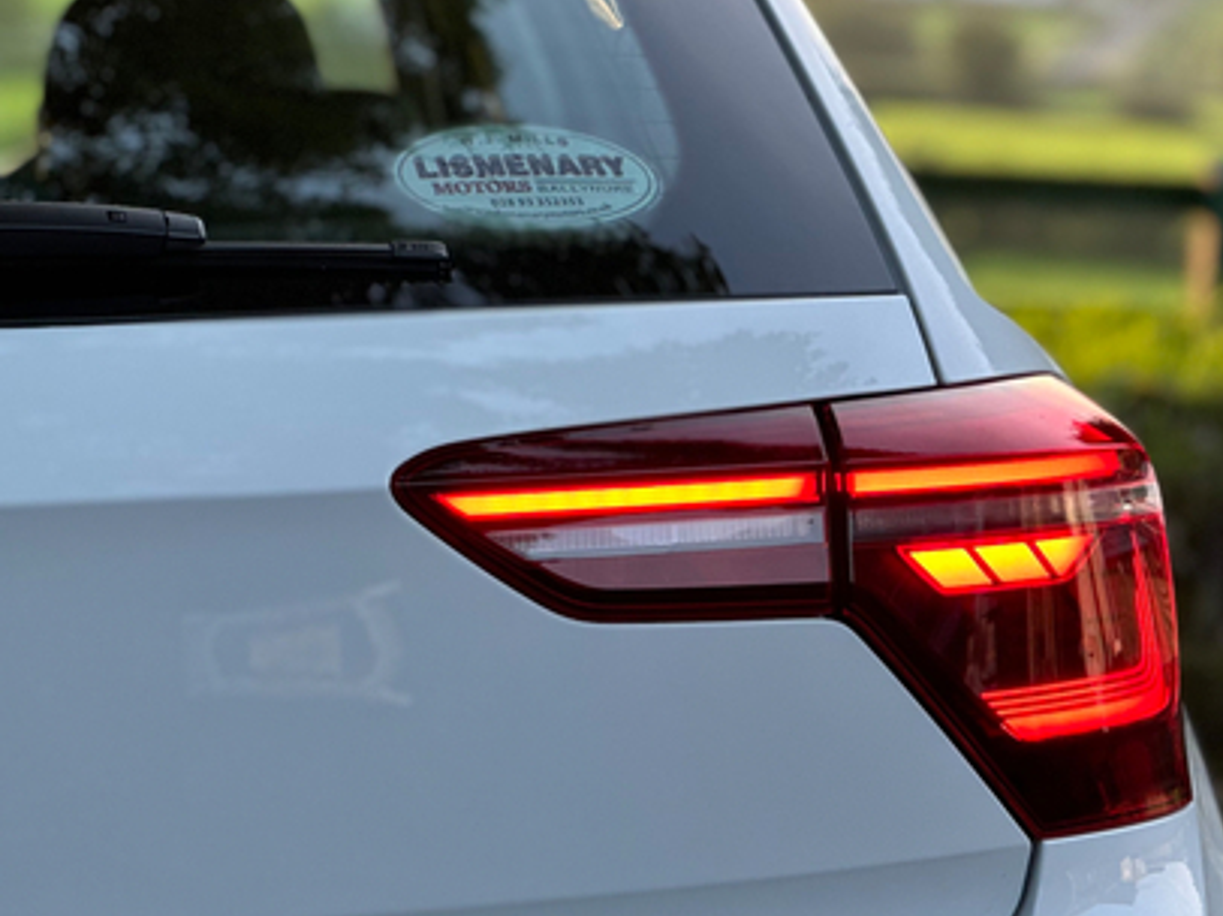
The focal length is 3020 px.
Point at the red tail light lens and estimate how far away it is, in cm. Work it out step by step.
Pixel: (878, 552)
Edges: (402, 468), (1173, 643)
Size in pixels = sqrt((1173 - 402)^2 + (643 - 468)^2) = 791 px
Real size: about 45.0 cm
Distance from the camera = focal length * real size / size in pixels = 3020 * 45.0 / 791 = 171.8 cm
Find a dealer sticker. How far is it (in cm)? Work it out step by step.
Pixel: (528, 176)
Edges: (396, 167), (661, 188)
Size in pixels = sqrt((661 - 396)^2 + (188 - 167)^2) = 266 px
Real size: about 15.3 cm
Distance from the camera = focal length * real size / size in pixels = 3020 * 15.3 / 266 = 173.7 cm
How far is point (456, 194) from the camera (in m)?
1.728
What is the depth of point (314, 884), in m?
1.674
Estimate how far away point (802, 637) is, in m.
1.699
